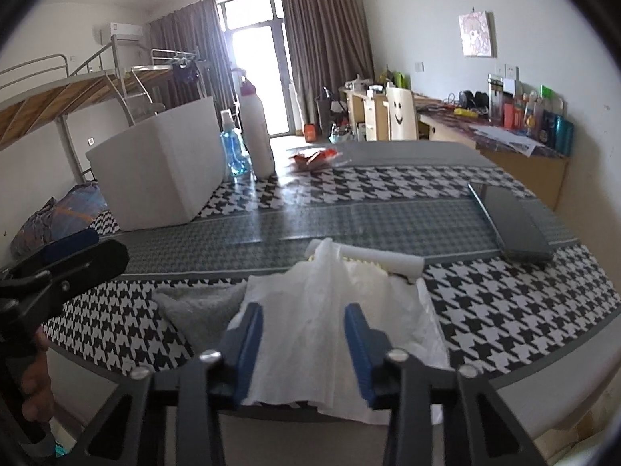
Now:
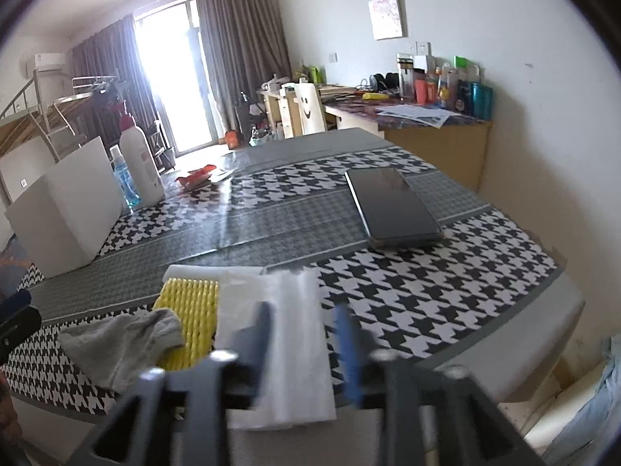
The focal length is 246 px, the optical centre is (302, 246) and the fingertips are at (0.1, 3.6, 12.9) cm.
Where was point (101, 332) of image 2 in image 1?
[223, 300]
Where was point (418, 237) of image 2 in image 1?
[537, 255]
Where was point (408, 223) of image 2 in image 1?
[529, 241]
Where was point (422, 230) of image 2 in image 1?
[539, 250]
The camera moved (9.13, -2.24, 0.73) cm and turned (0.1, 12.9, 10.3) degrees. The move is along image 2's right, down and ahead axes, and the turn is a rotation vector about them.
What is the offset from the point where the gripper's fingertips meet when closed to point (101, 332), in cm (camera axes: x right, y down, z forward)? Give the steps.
Same point in image 1: (223, 300)
Lens distortion: too large to triangulate
Estimated depth ≈ 16.0 cm
Right of the camera ≈ -18.7 cm
Down from the camera ≈ 8.0 cm
Offset = (right, down, depth) − fingertips = (-18.7, 8.0, 16.0) − (0.1, 3.6, 12.9) = (-18.8, 4.4, 3.1) cm
Between the fingers? no
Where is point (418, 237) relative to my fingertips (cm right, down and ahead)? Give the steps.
Same point in image 1: (537, 255)
Lens distortion: too large to triangulate
Estimated depth ≈ 20.8 cm
Right of the camera ≈ 10.6 cm
Down from the camera ≈ -0.8 cm
Offset = (right, down, depth) − fingertips = (10.6, -0.8, 20.8) − (0.1, 3.6, 12.9) = (10.5, -4.4, 7.9) cm
Between the fingers? no
